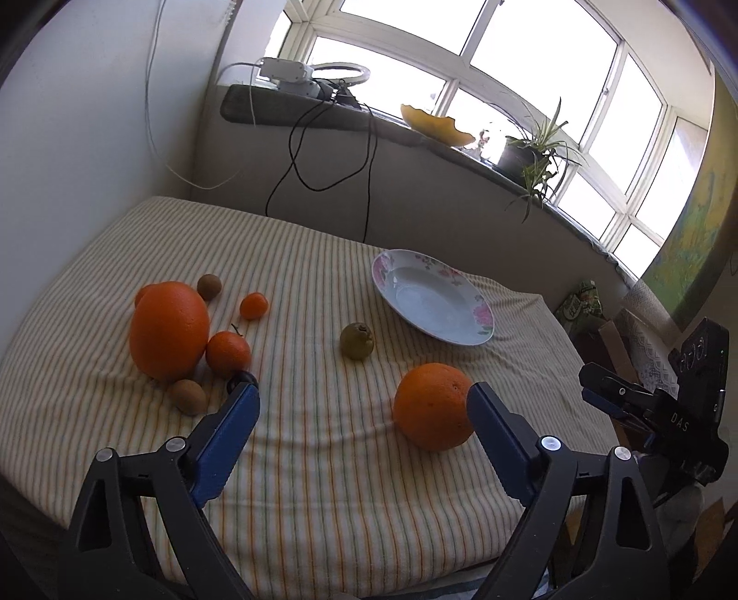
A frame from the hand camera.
Relative to the camera, the green pear-like fruit at x=356, y=340 sits at a depth of 254 millimeters.
The actual distance between the green pear-like fruit at x=356, y=340 and the surface at x=238, y=79 is close to 601 millimeters.
Measured in 3D, the distance from the surface at x=396, y=539 to the surface at x=285, y=195 is 604 millimeters.
Compared with the surface at x=199, y=506, the surface at x=394, y=366 is farther from the lens by 225 millimeters.
The z-distance from the camera to the surface at x=238, y=79 is 417 millimeters.
The surface at x=423, y=94 lies at roughly 1020 millimeters from the camera.
From the camera's viewpoint, the farther of the surface at x=396, y=539 and the surface at x=285, y=195 is the surface at x=285, y=195.
Looking through the camera, the surface at x=272, y=497 is about 146 millimeters away.
